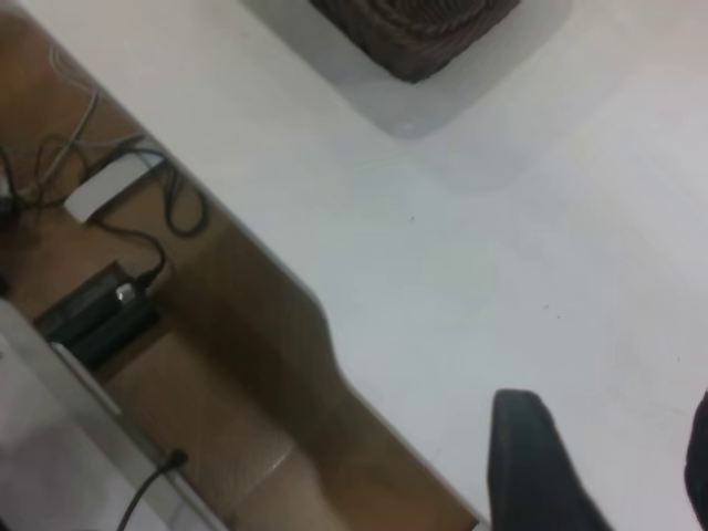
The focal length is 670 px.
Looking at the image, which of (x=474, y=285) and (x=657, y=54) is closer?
(x=474, y=285)

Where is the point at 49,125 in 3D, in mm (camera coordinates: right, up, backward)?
(-654, 320, -1488)

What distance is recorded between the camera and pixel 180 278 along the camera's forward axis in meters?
1.375

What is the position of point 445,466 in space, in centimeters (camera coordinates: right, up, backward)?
(5.7, -11.5, -39.7)

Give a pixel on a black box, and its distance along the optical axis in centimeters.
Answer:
[94,321], 127.3 centimeters

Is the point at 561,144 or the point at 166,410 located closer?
the point at 561,144

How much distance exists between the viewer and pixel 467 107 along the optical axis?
1.576 feet

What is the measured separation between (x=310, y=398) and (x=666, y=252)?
0.927 meters

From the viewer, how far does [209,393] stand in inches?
51.01

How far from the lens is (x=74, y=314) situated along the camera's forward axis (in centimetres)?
126.4

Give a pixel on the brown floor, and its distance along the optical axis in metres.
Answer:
[221, 420], 1.278 metres

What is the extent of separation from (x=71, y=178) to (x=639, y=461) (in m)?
1.329

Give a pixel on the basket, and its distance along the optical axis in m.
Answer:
(415, 34), 0.384 m

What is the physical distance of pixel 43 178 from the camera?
1.443 meters

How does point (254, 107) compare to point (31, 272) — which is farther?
point (31, 272)

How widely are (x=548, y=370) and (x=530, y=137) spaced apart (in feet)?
0.541

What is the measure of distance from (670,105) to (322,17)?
26.1cm

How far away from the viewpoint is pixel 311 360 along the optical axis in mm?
1320

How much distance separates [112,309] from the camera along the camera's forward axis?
1287 millimetres

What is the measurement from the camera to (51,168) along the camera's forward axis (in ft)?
4.767
